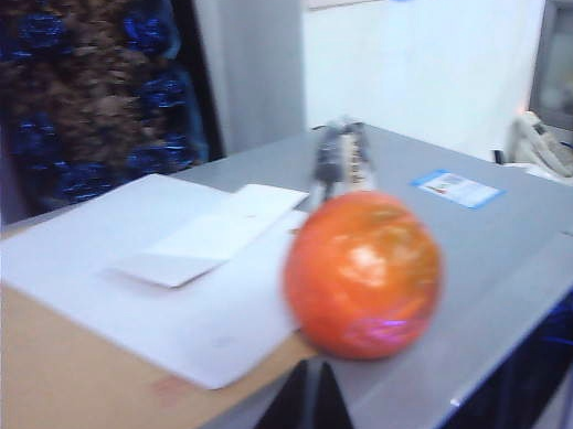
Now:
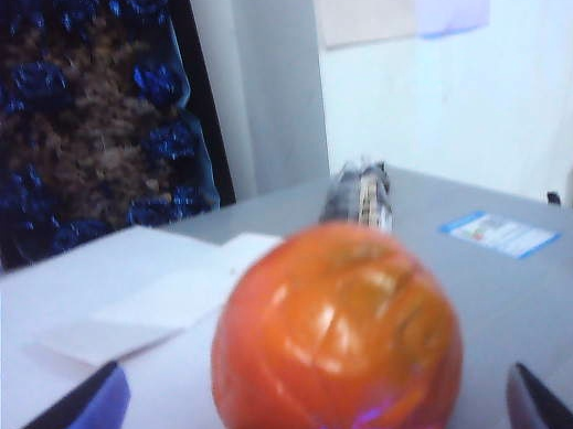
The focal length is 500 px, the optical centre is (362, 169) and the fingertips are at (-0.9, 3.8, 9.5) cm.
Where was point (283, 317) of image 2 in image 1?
[338, 254]
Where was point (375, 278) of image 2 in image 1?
[395, 231]
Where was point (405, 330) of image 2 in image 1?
[414, 262]
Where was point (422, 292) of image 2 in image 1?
[425, 240]
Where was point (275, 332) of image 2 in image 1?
[334, 263]
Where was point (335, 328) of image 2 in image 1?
[373, 260]
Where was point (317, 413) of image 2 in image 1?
[365, 308]
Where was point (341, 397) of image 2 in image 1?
[379, 300]
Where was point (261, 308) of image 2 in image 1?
[324, 249]
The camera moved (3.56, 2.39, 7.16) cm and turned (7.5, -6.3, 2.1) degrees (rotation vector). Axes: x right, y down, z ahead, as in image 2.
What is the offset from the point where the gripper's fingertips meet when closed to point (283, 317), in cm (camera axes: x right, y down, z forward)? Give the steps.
Same point in image 1: (338, 254)
Lens distortion: small
Without the rotation = (338, 254) rotated by (-7.5, 6.3, -2.1) degrees = (398, 323)
Disparity in x = 398 - 283 = 115 px
Pixels from centre = 398 - 362 = 36 px
Depth = (focal length × move right - pixels from centre × move ahead) / disparity = (500 × 3.56 - 36 × 7.16) / 115 = (1780 - 257.76) / 115 = 1522.24 / 115 = 13.2 cm
Right of the camera = (x - centre x) × depth / focal length = (283 - 362) × 13.2 / 500 = -2.1 cm
Down from the camera = (y - centre y) × depth / focal length = (317 - 169) × 13.2 / 500 = 3.9 cm
From the fingertips = (right, down, depth) - fingertips = (-2.1, 3.9, 13.2) - (-0.9, 3.8, 9.5) = (-1.2, 0.1, 3.7) cm
Between the fingers? no
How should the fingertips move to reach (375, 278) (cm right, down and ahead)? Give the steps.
Same point in image 1: (395, 231)
Lens distortion: small
Without the rotation = (395, 231) rotated by (-7.5, 6.3, -2.1) degrees = (456, 298)
Disparity in x = 456 - 375 = 81 px
Pixels from centre = 456 - 362 = 94 px
Depth = (focal length × move right - pixels from centre × move ahead) / disparity = (500 × 3.56 - 94 × 7.16) / 81 = (1780 - 673.04) / 81 = 1106.96 / 81 = 13.7 cm
Right of the camera = (x - centre x) × depth / focal length = (375 - 362) × 13.7 / 500 = 0.4 cm
Down from the camera = (y - centre y) × depth / focal length = (278 - 169) × 13.7 / 500 = 3.0 cm
From the fingertips = (right, down, depth) - fingertips = (0.4, 3.0, 13.7) - (-0.9, 3.8, 9.5) = (1.3, -0.8, 4.2) cm
Between the fingers? no
